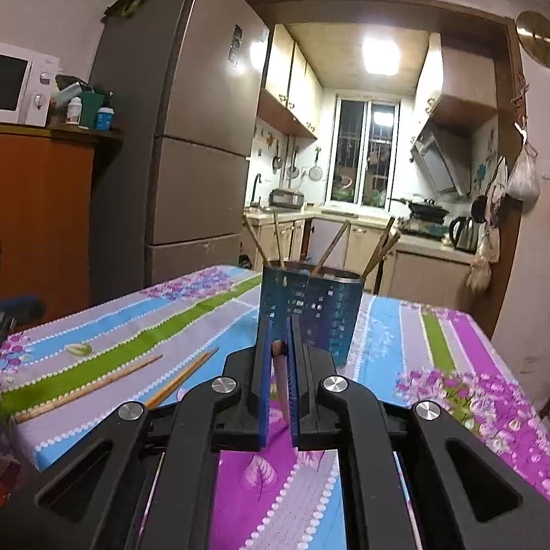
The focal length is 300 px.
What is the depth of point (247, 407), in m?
0.070
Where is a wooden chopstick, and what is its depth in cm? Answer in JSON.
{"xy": [167, 391], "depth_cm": 31.7}
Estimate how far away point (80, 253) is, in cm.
89.5
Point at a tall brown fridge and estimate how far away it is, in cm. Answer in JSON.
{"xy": [180, 66], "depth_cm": 81.9}
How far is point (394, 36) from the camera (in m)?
1.823
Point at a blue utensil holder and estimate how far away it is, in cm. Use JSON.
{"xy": [325, 300], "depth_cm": 40.5}
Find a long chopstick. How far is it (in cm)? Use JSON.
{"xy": [98, 384], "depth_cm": 29.6}
